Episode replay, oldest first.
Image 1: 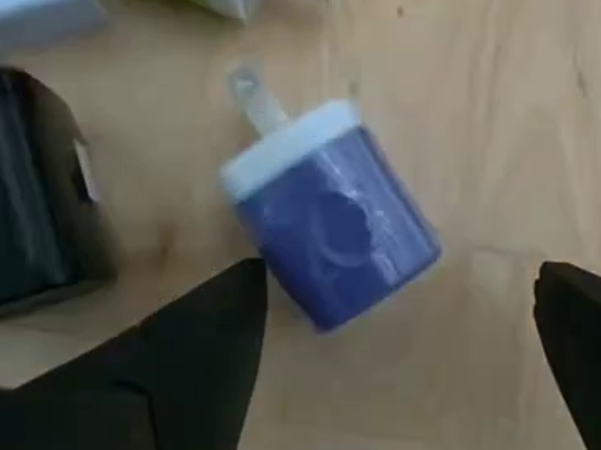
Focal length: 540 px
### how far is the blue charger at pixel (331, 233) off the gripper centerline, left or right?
1.3 cm to the left

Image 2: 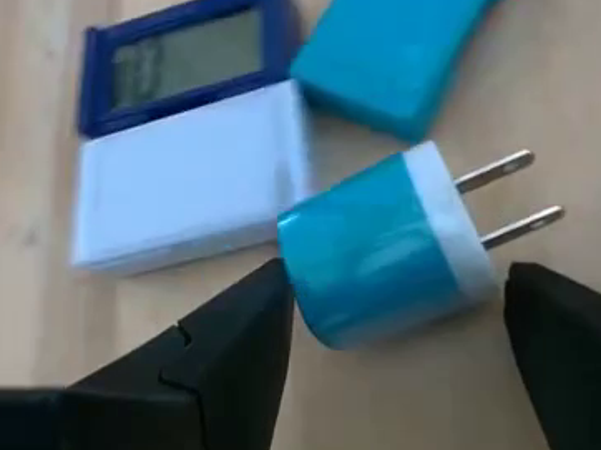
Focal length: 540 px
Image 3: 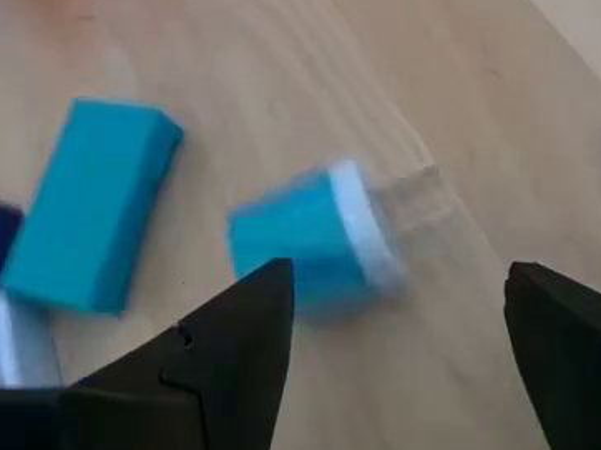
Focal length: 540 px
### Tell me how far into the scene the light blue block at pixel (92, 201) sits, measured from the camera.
15.9 cm

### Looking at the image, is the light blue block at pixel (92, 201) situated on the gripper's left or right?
left

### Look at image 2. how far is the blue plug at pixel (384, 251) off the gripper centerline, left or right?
0.4 cm to the left

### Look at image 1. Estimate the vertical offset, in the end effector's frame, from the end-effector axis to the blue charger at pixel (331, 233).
1.6 cm up

